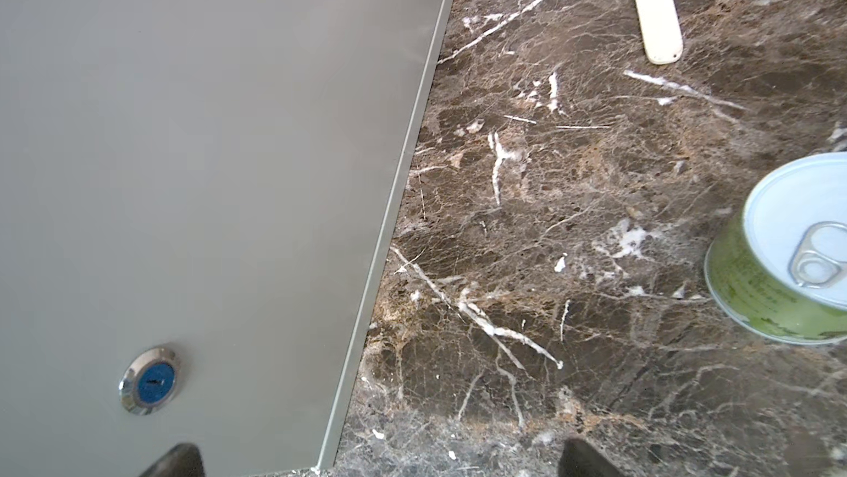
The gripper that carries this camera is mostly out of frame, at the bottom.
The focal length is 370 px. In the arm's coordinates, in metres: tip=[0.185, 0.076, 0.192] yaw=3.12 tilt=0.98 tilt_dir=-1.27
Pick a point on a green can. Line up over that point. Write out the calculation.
Green can: pixel (807, 259)
Where the gripper would land: (496, 446)
Offset right in the image ≈ 0.160 m
Offset up in the image ≈ 0.074 m
Image right, in the arm's axes = (cos(yaw), sin(yaw)) = (cos(3.12), sin(3.12)) = (-1.000, 0.022)
Image up, in the arm's axes = (-sin(yaw), cos(yaw)) = (-0.022, -1.000)
Move = offset right × image right + offset up × image up = 0.160 × (-1.000, 0.022) + 0.074 × (-0.022, -1.000) = (-0.162, -0.070) m
Goal = tip + move = (0.185, 0.076) + (-0.162, -0.070) = (0.023, 0.006) m
Length of the move = √((-0.162)² + (-0.070)²) = 0.176 m
Lined up before the move (within 0.02 m)? 0.176 ≥ 0.02, so no
